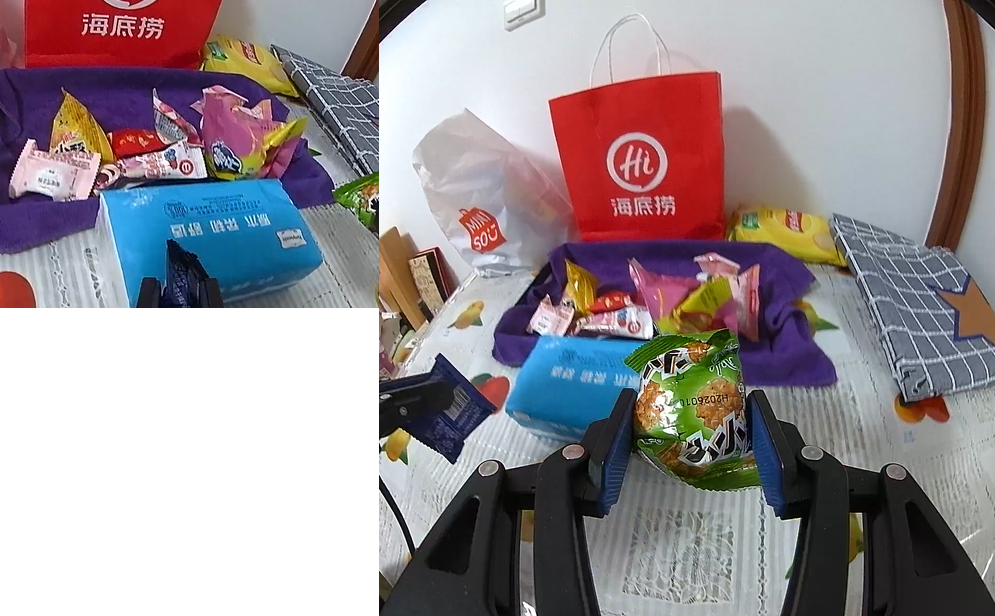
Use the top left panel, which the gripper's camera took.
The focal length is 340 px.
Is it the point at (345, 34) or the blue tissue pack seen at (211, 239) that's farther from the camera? point at (345, 34)
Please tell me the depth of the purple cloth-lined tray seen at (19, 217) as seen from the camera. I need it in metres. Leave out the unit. 0.218
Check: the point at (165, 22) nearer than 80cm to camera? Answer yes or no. yes
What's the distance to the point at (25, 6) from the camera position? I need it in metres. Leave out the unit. 0.312
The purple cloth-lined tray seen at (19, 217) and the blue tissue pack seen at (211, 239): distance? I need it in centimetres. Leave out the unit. 13.8
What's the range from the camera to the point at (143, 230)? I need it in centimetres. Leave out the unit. 20.8
